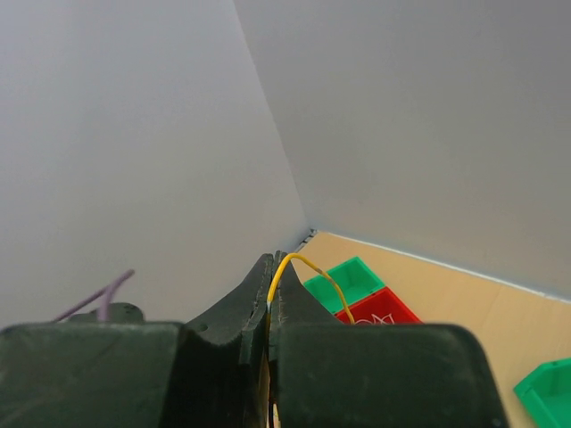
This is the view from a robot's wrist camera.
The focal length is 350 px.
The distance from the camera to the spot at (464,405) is 3 centimetres.
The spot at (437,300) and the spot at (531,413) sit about 27 centimetres from each other.
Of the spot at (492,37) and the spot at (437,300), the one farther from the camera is the spot at (437,300).
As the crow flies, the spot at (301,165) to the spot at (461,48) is 51 centimetres.
